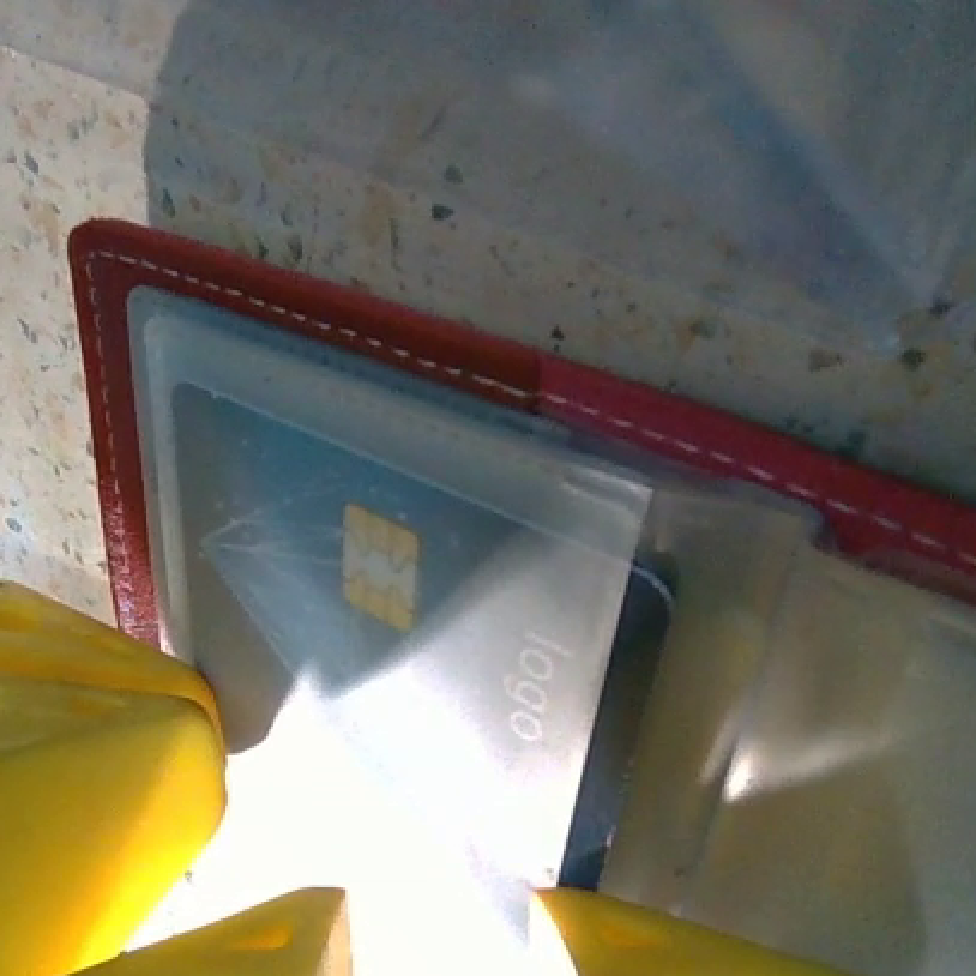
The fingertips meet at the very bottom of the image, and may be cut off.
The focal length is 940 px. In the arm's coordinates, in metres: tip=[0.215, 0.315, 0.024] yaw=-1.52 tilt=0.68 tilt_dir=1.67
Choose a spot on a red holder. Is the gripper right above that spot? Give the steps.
Red holder: at (907, 533)
Going straight down, the gripper lands at: (474, 903)
Offset right in the image ~ 0.031 m
Offset up in the image ~ 0.049 m
Image right, in the arm's axes = (cos(yaw), sin(yaw)) = (cos(-1.52), sin(-1.52)) = (0.051, -0.999)
Image up, in the arm's axes = (-sin(yaw), cos(yaw)) = (0.999, 0.051)
Move = offset right * image right + offset up * image up = 0.031 * (0.051, -0.999) + 0.049 * (0.999, 0.051) = (0.051, -0.028) m
Target = tip + move = (0.215, 0.315) + (0.051, -0.028) = (0.266, 0.287) m
Length of the move = sqrt(0.051**2 + (-0.028)**2) = 0.058 m
Lined up (within 0.02 m)? 0.058 >= 0.02, so no
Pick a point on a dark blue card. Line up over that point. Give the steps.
Dark blue card: at (380, 624)
Going straight down, the gripper lands at: (474, 903)
Offset right in the image ~ -0.010 m
Offset up in the image ~ 0.031 m
Image right, in the arm's axes = (cos(yaw), sin(yaw)) = (cos(-1.52), sin(-1.52)) = (0.051, -0.999)
Image up, in the arm's axes = (-sin(yaw), cos(yaw)) = (0.999, 0.051)
Move = offset right * image right + offset up * image up = -0.010 * (0.051, -0.999) + 0.031 * (0.999, 0.051) = (0.030, 0.012) m
Target = tip + move = (0.215, 0.315) + (0.030, 0.012) = (0.245, 0.327) m
Length of the move = sqrt(0.030**2 + 0.012**2) = 0.032 m
Lined up to begin with (within 0.02 m)? 0.032 >= 0.02, so no
